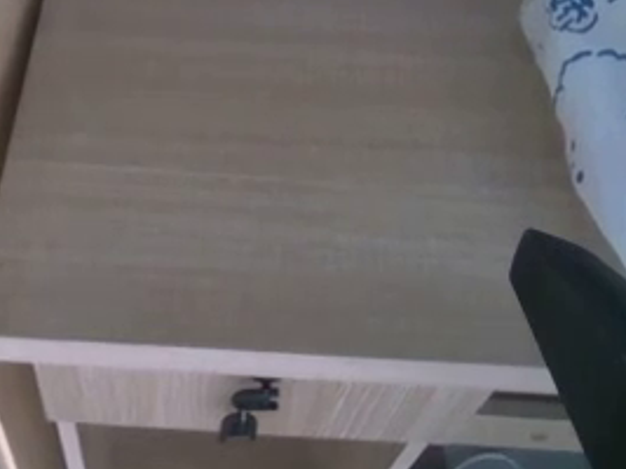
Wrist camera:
Relative to the spot at pixel (x=228, y=320), how far back does the spot at pixel (x=456, y=85) sit in cm? About 16.5 cm.
Relative to the spot at pixel (x=458, y=294), how far back does the spot at pixel (x=519, y=127) sit in cm? About 10.4 cm.
Relative to the spot at pixel (x=8, y=226), how far back does the spot at pixel (x=484, y=416) sit in cm? About 10.4 cm.
For the log: distance between the spot at pixel (x=8, y=226) and the spot at pixel (x=458, y=294) in cm? About 27.4 cm.
Distance of the spot at pixel (x=549, y=155) from camera < 100 cm? Reply YES or NO. YES.
what is distance between the spot at pixel (x=456, y=85) and the spot at pixel (x=484, y=416)
[cm] About 23.7 cm.
